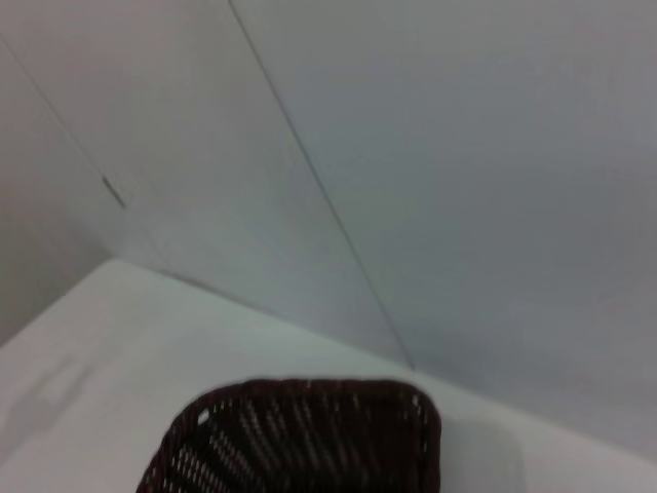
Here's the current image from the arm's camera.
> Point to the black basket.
[308, 437]
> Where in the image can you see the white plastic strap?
Not in view
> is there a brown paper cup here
No
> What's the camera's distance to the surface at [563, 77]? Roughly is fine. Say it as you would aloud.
Eleven inches
